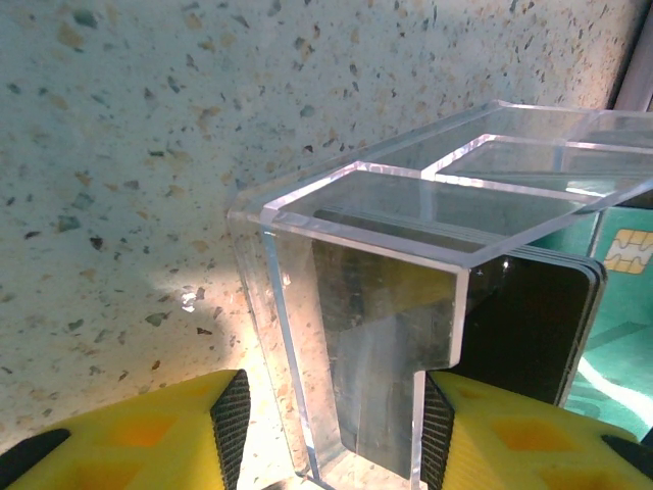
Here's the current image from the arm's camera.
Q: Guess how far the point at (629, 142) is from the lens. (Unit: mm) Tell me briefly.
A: About 92 mm from the camera.
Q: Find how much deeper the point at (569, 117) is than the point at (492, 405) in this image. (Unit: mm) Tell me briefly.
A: The point at (569, 117) is farther by 40 mm.
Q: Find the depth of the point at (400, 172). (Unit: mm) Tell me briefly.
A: The point at (400, 172) sits about 89 mm away.
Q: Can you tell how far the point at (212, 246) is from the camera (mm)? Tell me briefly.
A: Its depth is about 84 mm.
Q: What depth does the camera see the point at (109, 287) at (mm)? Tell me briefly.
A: Estimated at 74 mm.
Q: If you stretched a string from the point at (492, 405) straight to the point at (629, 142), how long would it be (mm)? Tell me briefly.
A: Around 70 mm.
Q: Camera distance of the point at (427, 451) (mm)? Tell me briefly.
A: It's 83 mm away.
